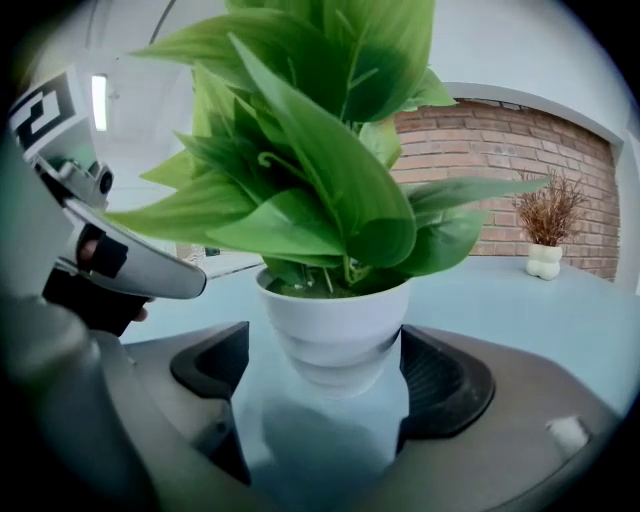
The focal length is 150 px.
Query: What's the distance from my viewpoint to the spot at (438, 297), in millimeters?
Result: 218 mm.
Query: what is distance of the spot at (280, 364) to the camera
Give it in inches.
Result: 5.0 in.
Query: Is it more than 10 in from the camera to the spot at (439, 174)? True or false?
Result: True.
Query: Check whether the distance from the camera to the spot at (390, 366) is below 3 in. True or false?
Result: False.
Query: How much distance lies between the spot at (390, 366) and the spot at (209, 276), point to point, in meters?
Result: 0.579 m.
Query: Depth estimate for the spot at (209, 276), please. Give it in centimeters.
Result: 46.1 cm.
